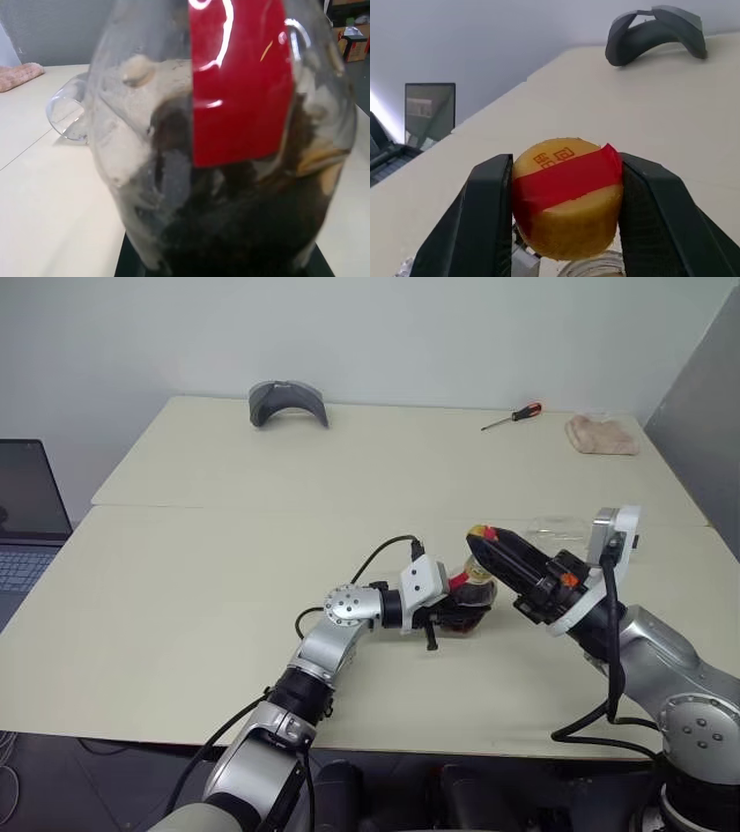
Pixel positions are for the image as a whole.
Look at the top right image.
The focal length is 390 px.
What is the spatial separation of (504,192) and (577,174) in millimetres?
22

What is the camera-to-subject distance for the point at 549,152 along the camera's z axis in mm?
97

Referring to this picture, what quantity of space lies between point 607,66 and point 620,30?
97 mm

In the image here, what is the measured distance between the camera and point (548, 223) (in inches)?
3.34

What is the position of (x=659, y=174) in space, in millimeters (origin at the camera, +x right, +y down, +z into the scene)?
(21, 7, 82)

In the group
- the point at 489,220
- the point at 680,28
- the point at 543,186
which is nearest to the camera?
the point at 489,220

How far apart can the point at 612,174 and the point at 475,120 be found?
720 mm

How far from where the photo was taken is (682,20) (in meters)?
0.587

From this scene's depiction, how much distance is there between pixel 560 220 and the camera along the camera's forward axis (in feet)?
0.275

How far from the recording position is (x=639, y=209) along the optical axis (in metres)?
0.081

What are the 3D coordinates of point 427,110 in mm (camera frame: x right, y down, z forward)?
(-340, -76, 1012)

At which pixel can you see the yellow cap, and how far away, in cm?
[566,199], 8.6 cm

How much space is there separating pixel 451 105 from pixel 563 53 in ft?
0.980

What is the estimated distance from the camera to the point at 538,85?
2.688 ft

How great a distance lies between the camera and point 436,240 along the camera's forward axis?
0.217 feet

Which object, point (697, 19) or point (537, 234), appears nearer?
point (537, 234)

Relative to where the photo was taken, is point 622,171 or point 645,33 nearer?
point 622,171

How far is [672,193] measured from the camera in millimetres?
75
